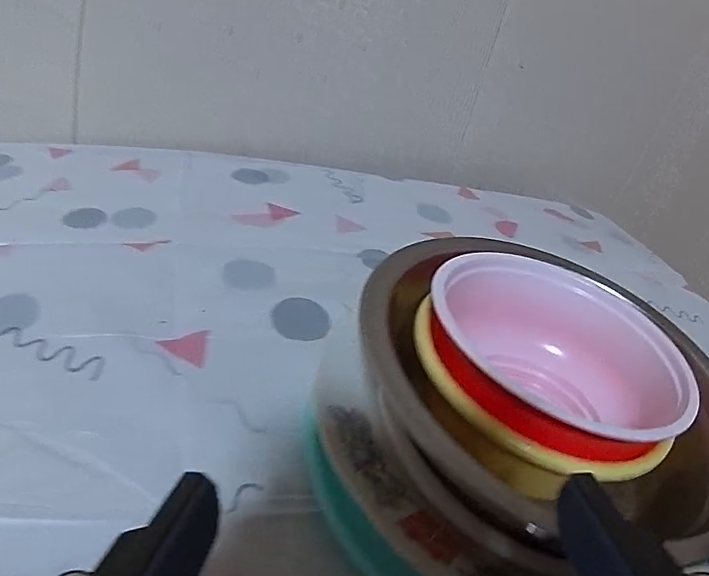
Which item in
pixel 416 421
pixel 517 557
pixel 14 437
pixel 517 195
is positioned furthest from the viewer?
pixel 517 195

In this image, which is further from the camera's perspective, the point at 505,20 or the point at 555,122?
the point at 555,122

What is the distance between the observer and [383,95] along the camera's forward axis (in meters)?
0.481

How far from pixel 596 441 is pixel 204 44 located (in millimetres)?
418

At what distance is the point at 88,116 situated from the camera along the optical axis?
0.405 meters

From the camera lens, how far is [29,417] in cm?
17.8

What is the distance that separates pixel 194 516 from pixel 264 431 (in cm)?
11.6

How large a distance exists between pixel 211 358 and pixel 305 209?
0.180 meters

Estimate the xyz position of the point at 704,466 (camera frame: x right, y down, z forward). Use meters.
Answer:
(0.146, 0.072, 0.175)

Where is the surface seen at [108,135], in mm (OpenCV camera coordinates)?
(-220, -139, 422)

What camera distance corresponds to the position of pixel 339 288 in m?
0.307

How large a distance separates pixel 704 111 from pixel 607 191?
211mm

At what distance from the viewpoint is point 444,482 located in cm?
13.3

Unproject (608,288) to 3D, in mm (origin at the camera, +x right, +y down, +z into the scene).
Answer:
(121, -1, 232)

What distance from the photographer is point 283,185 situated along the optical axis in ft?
1.365

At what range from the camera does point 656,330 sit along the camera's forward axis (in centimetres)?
20.7

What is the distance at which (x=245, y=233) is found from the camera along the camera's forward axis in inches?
13.28

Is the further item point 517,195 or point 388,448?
point 517,195

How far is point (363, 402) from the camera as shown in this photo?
160mm

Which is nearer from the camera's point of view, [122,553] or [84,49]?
[122,553]

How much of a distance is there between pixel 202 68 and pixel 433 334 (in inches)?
13.95

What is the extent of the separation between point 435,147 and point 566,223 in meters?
0.156

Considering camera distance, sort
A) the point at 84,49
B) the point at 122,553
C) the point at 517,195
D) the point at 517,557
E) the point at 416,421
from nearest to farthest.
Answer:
the point at 122,553 → the point at 517,557 → the point at 416,421 → the point at 84,49 → the point at 517,195
